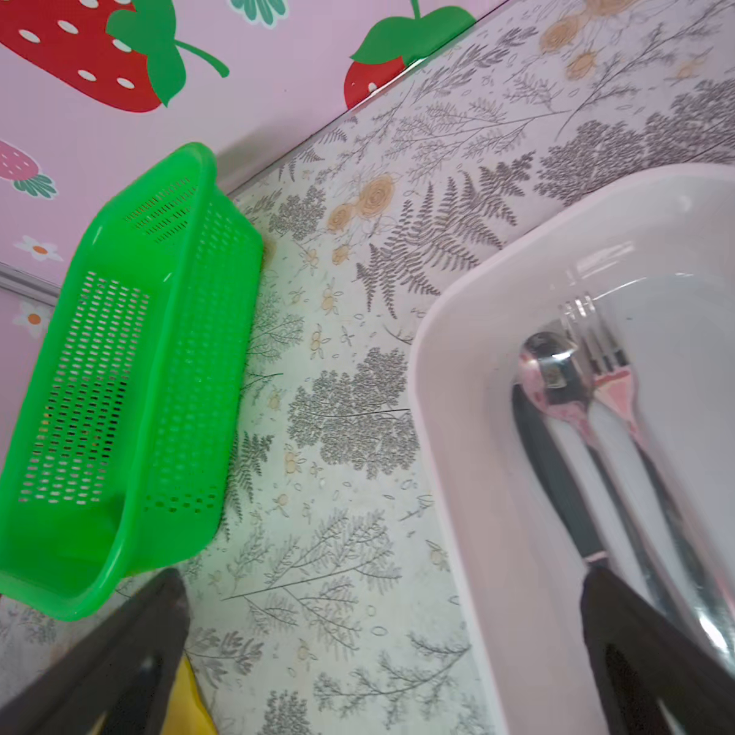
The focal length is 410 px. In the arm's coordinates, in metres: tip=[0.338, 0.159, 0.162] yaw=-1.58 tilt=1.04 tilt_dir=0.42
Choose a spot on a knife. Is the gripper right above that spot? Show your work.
Knife: at (547, 464)
Where the gripper would land: (550, 576)
Offset right in the image ≈ 0.008 m
Offset up in the image ≈ 0.051 m
Image right, in the arm's axes = (cos(yaw), sin(yaw)) = (cos(-1.58), sin(-1.58)) = (-0.009, -1.000)
Image up, in the arm's axes = (-sin(yaw), cos(yaw)) = (1.000, -0.009)
Move = offset right × image right + offset up × image up = 0.008 × (-0.009, -1.000) + 0.051 × (1.000, -0.009) = (0.051, -0.008) m
Goal = tip + move = (0.338, 0.159) + (0.051, -0.008) = (0.389, 0.151) m
Distance to move = √(0.051² + (-0.008)²) = 0.052 m
Lined up (within 0.02 m)? 0.052 ≥ 0.02, so no
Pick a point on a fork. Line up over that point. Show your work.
Fork: at (604, 369)
Where the gripper would land: (550, 576)
Offset right in the image ≈ 0.044 m
Offset up in the image ≈ 0.092 m
Image right, in the arm's axes = (cos(yaw), sin(yaw)) = (cos(-1.58), sin(-1.58)) = (-0.009, -1.000)
Image up, in the arm's axes = (-sin(yaw), cos(yaw)) = (1.000, -0.009)
Move = offset right × image right + offset up × image up = 0.044 × (-0.009, -1.000) + 0.092 × (1.000, -0.009) = (0.092, -0.045) m
Goal = tip + move = (0.338, 0.159) + (0.092, -0.045) = (0.430, 0.114) m
Distance to move = √(0.092² + (-0.045)²) = 0.102 m
Lined up already (within 0.02 m)? 0.102 ≥ 0.02, so no
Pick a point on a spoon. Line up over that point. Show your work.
Spoon: at (547, 369)
Where the gripper would land: (550, 576)
Offset right in the image ≈ 0.020 m
Offset up in the image ≈ 0.091 m
Image right, in the arm's axes = (cos(yaw), sin(yaw)) = (cos(-1.58), sin(-1.58)) = (-0.009, -1.000)
Image up, in the arm's axes = (-sin(yaw), cos(yaw)) = (1.000, -0.009)
Move = offset right × image right + offset up × image up = 0.020 × (-0.009, -1.000) + 0.091 × (1.000, -0.009) = (0.091, -0.021) m
Goal = tip + move = (0.338, 0.159) + (0.091, -0.021) = (0.429, 0.138) m
Distance to move = √(0.091² + (-0.021)²) = 0.093 m
Lined up already (within 0.02 m)? 0.093 ≥ 0.02, so no
